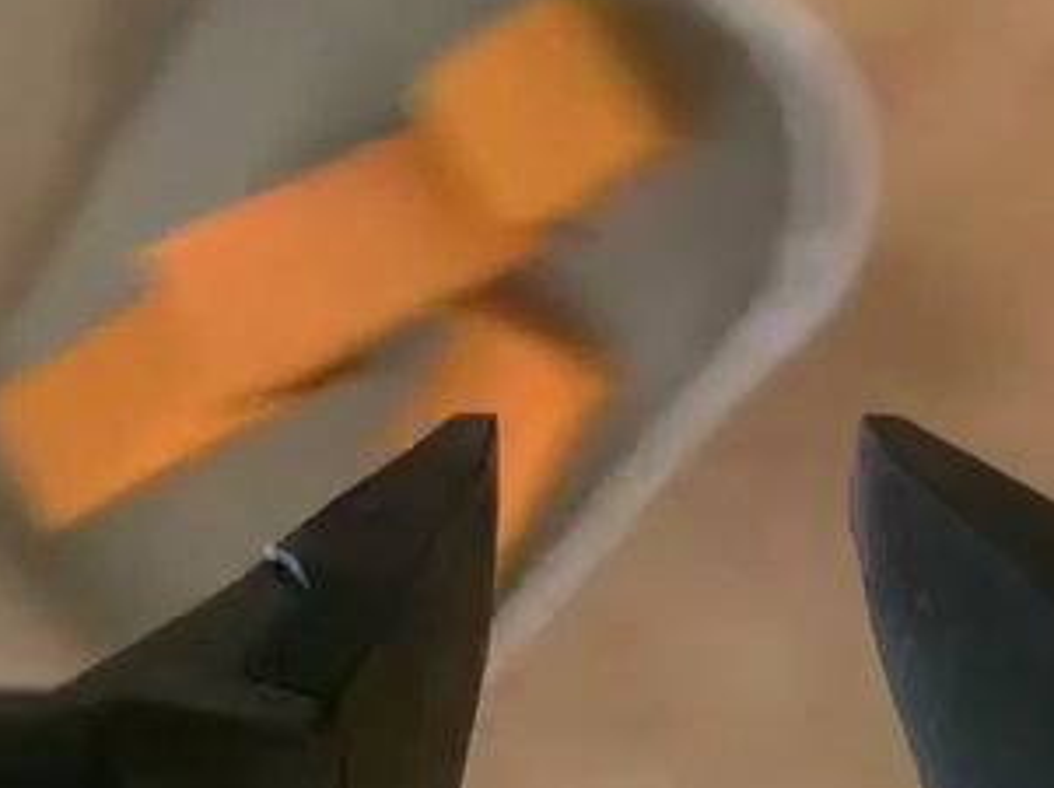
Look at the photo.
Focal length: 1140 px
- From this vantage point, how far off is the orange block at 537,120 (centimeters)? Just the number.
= 17.7
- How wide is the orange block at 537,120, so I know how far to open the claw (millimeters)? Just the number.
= 33
